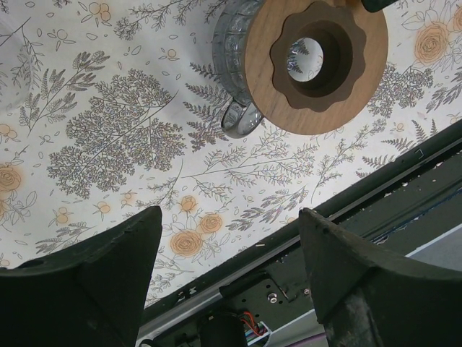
Estimate depth: the round wooden collar at (315, 119). Measure in cm.
=> about 19.6 centimeters
Operator check: the round wooden collar at (315, 119) left or right of TCP?
=> right
